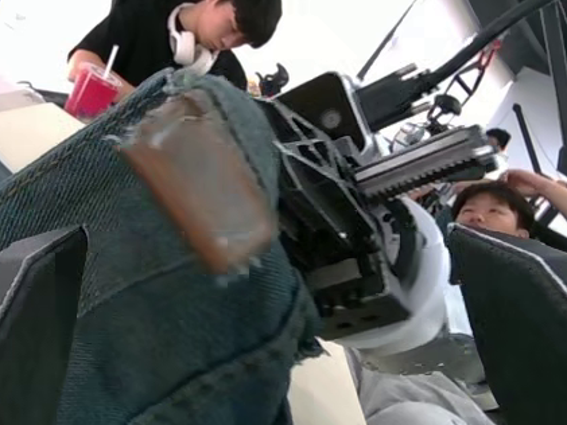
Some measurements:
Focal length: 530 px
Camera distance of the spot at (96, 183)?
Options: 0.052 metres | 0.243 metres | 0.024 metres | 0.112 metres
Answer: 0.112 metres
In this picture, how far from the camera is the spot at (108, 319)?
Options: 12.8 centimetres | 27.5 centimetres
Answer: 12.8 centimetres
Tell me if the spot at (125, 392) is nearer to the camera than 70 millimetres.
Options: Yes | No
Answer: No
